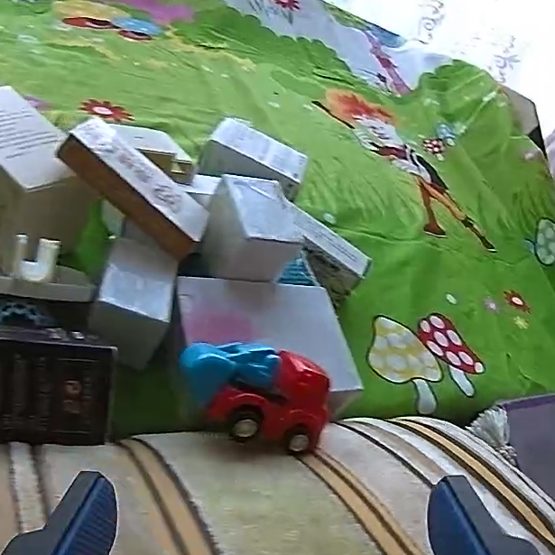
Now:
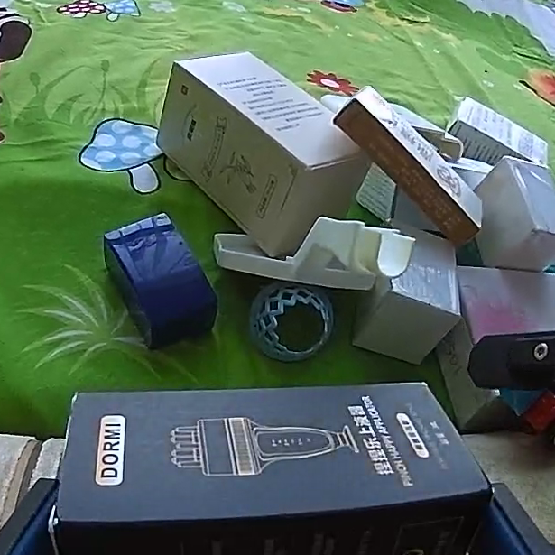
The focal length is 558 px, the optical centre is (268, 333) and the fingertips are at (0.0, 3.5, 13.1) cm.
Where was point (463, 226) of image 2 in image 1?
[181, 241]
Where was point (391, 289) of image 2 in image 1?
[98, 298]
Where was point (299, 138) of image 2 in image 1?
[26, 164]
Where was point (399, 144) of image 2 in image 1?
[111, 168]
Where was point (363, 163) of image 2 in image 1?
[83, 186]
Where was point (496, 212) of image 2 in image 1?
[221, 226]
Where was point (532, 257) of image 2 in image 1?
[256, 267]
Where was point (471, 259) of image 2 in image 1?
[198, 270]
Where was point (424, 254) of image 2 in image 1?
[137, 266]
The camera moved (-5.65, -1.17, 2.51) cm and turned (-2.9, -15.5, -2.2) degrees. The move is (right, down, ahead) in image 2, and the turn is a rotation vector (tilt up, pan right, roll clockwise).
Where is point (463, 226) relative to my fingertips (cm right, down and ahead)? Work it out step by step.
Same point in image 1: (181, 241)
Lens distortion: too large to triangulate
Depth ≈ 23.1 cm
Right of the camera ≈ 8.5 cm
Down from the camera ≈ -4.7 cm
From the fingertips = (right, down, depth) - fingertips = (8.5, -4.7, 23.1) - (0.0, 3.5, 13.1) = (8.5, -8.2, 10.0) cm
Is that point where the fingertips would close? no
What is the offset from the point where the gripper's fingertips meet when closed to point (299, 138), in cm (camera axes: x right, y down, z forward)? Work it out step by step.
Same point in image 1: (26, 164)
Lens distortion: too large to triangulate
Depth ≈ 22.3 cm
Right of the camera ≈ 1.3 cm
Down from the camera ≈ -8.1 cm
From the fingertips = (right, down, depth) - fingertips = (1.3, -8.1, 22.3) - (0.0, 3.5, 13.1) = (1.3, -11.6, 9.2) cm
Is that point where the fingertips would close? no
